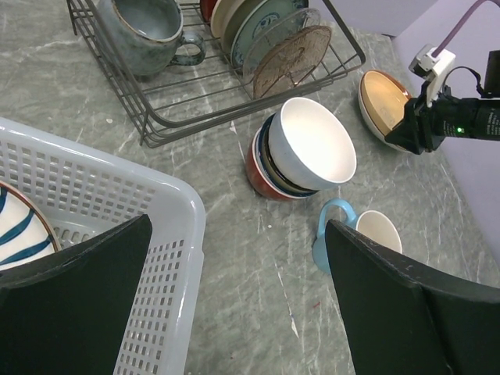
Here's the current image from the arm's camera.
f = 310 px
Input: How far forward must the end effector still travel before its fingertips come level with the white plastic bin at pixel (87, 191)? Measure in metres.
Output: 0.098 metres
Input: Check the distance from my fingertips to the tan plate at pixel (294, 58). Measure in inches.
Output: 16.5 inches
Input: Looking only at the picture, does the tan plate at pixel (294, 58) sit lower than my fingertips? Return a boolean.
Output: false
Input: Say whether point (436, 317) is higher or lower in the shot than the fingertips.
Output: lower
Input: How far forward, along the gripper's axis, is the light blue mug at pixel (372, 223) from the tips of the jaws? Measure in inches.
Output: 6.1 inches
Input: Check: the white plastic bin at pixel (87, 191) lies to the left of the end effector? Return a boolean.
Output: true
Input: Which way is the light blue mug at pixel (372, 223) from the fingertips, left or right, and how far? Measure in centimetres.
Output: 17.5 centimetres right
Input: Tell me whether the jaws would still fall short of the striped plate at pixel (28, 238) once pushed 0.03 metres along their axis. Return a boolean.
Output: true
